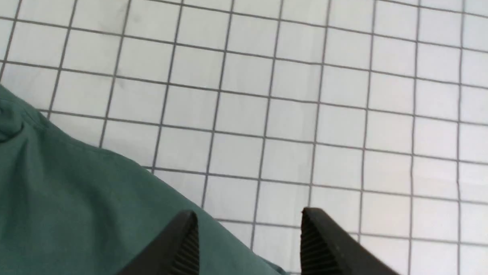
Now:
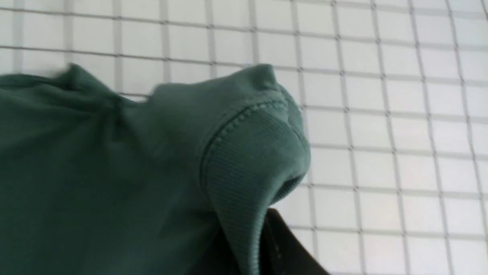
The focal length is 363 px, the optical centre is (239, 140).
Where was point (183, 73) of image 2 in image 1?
[242, 109]
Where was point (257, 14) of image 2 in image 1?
[327, 46]
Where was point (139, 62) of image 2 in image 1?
[196, 94]
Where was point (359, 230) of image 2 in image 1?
out of view
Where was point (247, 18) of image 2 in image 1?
[316, 50]
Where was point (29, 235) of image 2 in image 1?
out of view
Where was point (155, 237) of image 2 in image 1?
out of view
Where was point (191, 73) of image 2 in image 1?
[251, 109]
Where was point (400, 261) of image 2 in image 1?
out of view
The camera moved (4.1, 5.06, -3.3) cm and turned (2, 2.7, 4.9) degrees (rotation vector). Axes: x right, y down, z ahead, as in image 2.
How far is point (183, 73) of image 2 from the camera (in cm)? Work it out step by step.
Same point in image 1: (242, 109)
Lens distortion: small
With the camera's turn undone = (242, 109) rotated by (-2, -2.7, -4.9) degrees = (223, 122)
Parallax in y = 122 − 73 = 49 px
Pixels from centre = 122 − 140 = -18 px
Depth = (focal length × move down − pixels from centre × move ahead) / parallax = (363 × 5.06 − (-18) × (-3.3)) / 49 = (1836.78 − 59.4) / 49 = 1777.38 / 49 = 36.3 cm
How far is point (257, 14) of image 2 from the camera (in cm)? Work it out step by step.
Same point in image 1: (327, 46)
Lens distortion: small
With the camera's turn undone = (327, 46) rotated by (-2, -2.7, -4.9) degrees = (301, 54)
Parallax in x = 301 − 257 = 44 px
Pixels from centre = 301 − 239 = 62 px
Depth = (focal length × move right − pixels from centre × move ahead) / parallax = (363 × 4.1 − 62 × (-3.3)) / 44 = (1488.3 − (-204.6)) / 44 = 1692.9 / 44 = 38.5 cm
